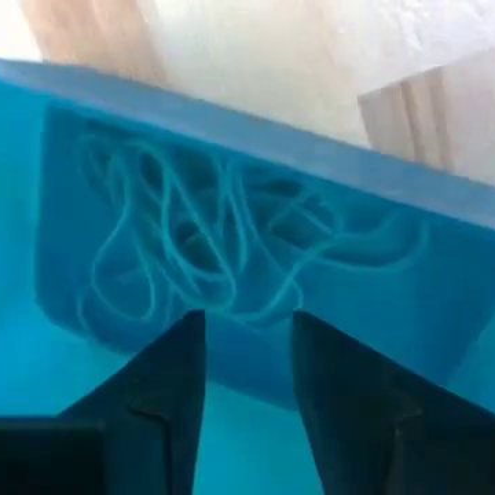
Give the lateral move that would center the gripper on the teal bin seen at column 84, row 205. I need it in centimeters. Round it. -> I'd say 5 centimeters to the left.
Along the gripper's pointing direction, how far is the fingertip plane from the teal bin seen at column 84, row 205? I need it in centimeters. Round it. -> Around 6 centimeters forward.
